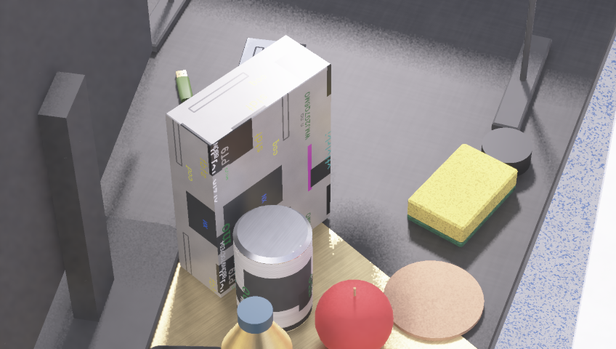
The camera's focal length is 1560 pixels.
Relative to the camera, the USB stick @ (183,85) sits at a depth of 175 centimetres.
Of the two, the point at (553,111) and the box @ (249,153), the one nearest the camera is the box @ (249,153).
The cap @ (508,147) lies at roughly 165 centimetres from the camera.
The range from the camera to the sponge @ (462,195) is 160 centimetres.
